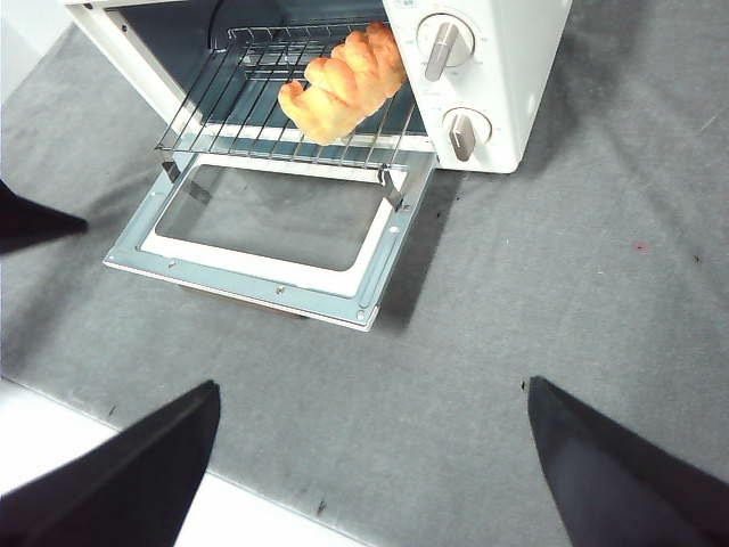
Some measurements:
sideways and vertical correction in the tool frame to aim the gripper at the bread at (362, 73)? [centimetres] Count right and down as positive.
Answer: [-0.8, -7.1]
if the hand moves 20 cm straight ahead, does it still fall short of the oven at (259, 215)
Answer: yes
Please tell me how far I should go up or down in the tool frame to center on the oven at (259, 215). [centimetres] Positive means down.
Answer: 6.3
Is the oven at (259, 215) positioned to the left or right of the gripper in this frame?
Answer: left
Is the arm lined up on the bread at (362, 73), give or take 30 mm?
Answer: no
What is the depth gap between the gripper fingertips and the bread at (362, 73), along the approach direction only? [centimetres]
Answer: 30.5
